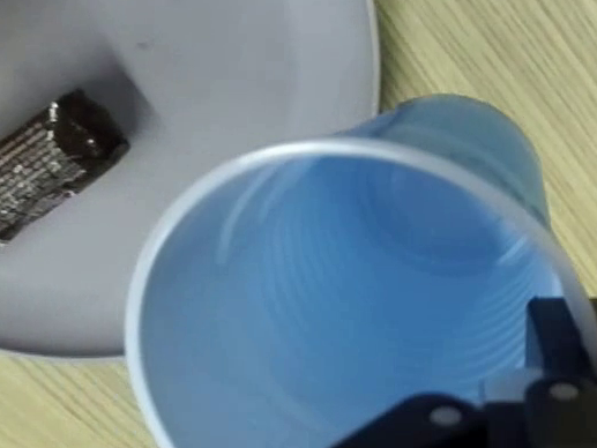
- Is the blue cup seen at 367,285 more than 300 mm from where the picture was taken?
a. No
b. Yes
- a
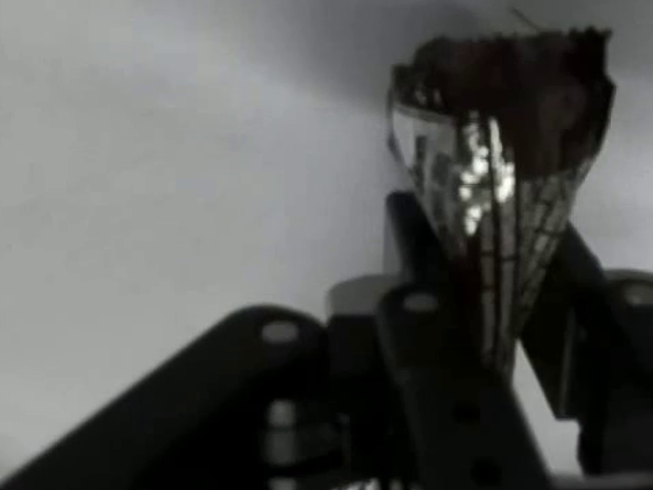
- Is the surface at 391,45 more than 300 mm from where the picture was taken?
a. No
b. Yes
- a
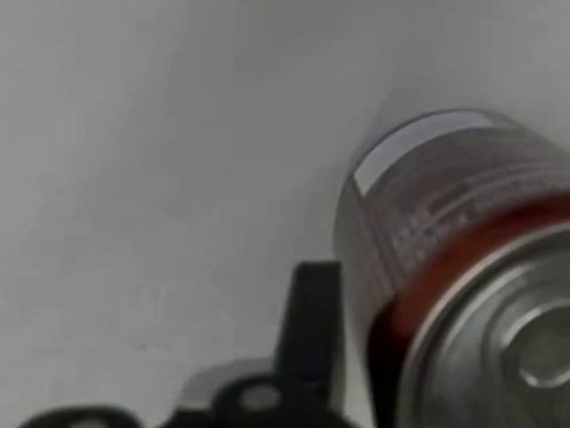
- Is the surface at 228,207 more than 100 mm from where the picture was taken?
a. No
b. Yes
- b
